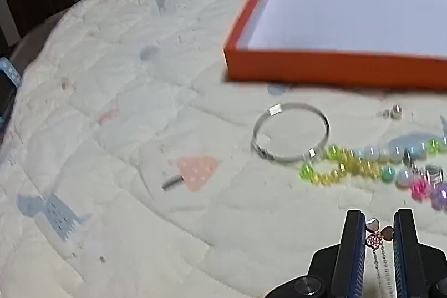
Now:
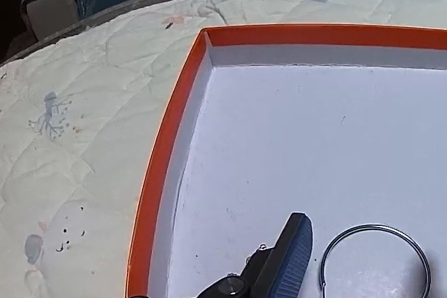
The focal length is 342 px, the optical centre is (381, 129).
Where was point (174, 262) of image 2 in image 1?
[251, 42]
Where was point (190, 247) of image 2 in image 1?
[262, 37]
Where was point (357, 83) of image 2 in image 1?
out of view
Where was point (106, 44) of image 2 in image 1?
out of view
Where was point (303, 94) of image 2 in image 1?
out of view
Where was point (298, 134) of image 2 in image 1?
[324, 4]
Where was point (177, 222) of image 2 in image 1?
[255, 30]
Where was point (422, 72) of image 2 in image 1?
out of view
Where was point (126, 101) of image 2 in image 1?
out of view
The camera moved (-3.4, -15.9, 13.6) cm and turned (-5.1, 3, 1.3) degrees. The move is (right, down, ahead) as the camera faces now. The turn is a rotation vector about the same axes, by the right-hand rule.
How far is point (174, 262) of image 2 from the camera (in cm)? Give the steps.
Same point in image 1: (251, 42)
Lens distortion: too large to triangulate
Estimated depth ~ 12.9 cm
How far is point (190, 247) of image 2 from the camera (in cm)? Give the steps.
Same point in image 1: (262, 37)
Lens distortion: too large to triangulate
Estimated depth ~ 13.5 cm
